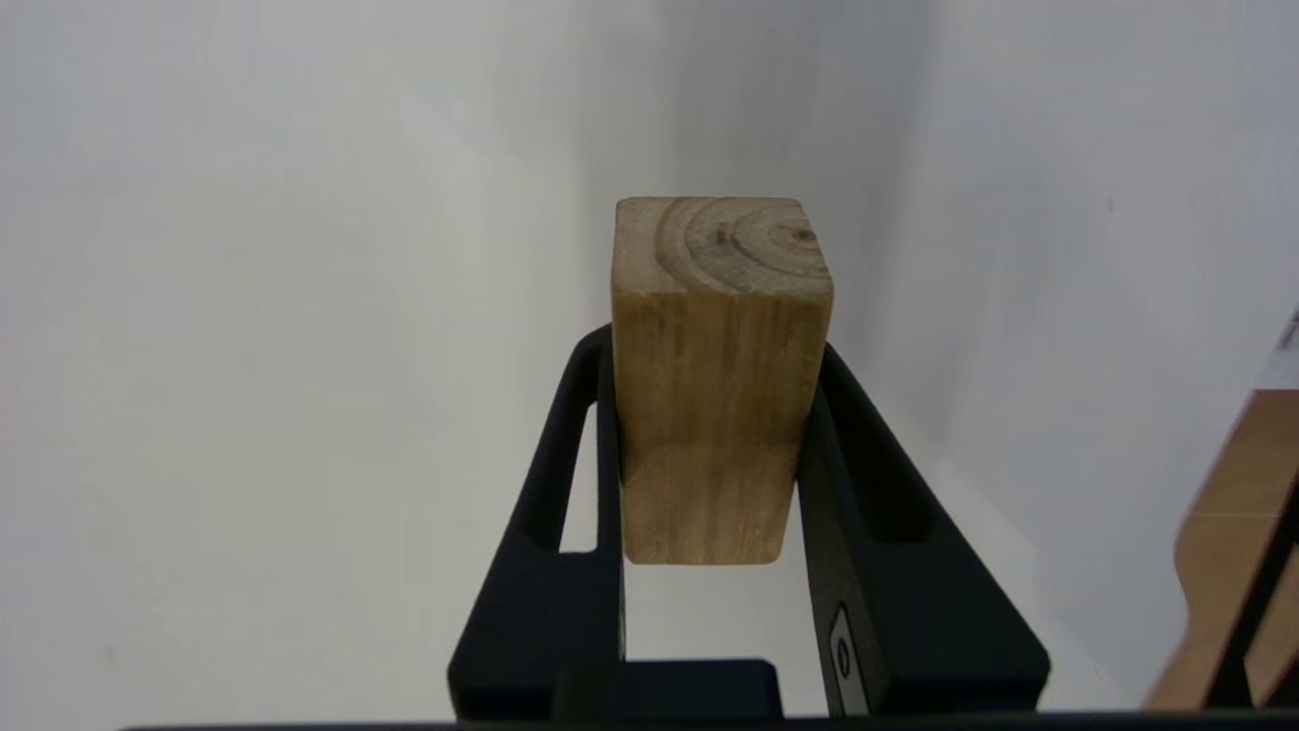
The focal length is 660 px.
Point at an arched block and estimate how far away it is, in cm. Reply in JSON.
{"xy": [719, 376], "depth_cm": 9.4}
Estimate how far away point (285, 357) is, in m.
0.20
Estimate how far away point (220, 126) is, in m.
0.17
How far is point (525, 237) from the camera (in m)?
0.18
